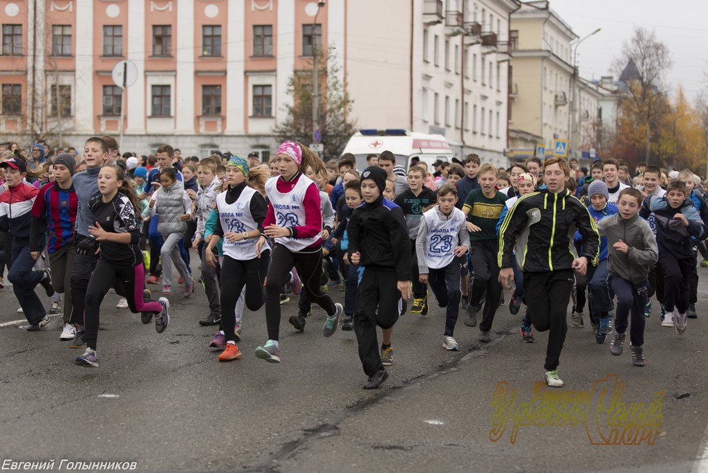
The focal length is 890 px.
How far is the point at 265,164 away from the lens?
10.3m

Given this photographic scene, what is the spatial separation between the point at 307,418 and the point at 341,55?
4130 cm

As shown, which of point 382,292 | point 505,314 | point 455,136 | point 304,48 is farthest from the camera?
point 455,136

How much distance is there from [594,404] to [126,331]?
530 cm

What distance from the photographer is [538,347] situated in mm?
9039

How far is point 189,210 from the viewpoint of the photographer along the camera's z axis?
12789 mm

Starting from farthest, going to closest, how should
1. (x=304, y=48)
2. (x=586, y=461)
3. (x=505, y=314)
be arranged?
(x=304, y=48)
(x=505, y=314)
(x=586, y=461)

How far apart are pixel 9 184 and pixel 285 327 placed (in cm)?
351

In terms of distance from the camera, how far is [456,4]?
55438 millimetres

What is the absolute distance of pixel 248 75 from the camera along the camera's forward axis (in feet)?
153

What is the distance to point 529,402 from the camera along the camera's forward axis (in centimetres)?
677

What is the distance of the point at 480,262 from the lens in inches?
374

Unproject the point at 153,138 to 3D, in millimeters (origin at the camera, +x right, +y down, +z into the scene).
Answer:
(-10527, -5127, 46781)

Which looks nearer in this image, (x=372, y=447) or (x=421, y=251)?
(x=372, y=447)

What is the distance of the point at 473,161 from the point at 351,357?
516 cm

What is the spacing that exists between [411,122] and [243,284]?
1594 inches

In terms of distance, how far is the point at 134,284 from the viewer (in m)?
8.22

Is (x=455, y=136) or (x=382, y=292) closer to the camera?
(x=382, y=292)

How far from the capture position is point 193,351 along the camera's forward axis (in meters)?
8.61

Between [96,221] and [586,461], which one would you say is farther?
[96,221]

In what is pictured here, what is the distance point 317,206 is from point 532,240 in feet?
6.35

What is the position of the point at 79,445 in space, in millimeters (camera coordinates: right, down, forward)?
(-1689, 1287, 5480)

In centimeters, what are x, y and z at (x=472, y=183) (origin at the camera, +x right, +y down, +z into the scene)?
(166, -74, 1248)
